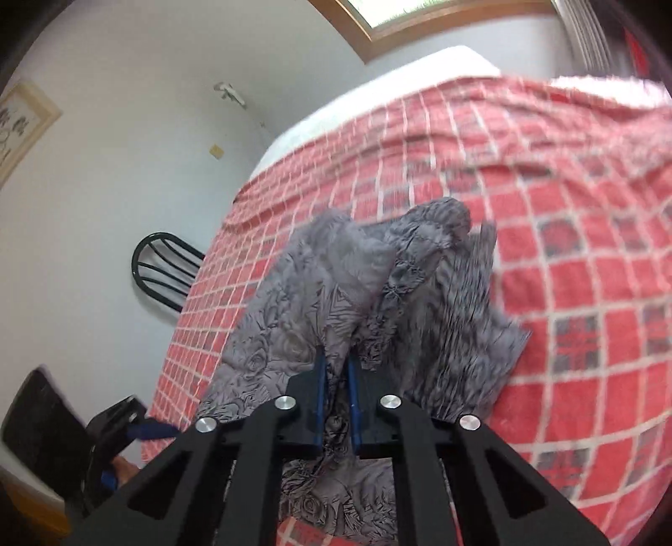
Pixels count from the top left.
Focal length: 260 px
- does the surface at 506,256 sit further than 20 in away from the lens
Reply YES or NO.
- NO
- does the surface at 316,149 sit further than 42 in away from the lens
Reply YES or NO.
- NO
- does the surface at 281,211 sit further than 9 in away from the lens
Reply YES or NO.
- YES
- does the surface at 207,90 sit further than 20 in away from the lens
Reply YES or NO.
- YES
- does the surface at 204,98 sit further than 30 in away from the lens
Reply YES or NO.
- YES
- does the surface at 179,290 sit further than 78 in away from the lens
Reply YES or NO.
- NO
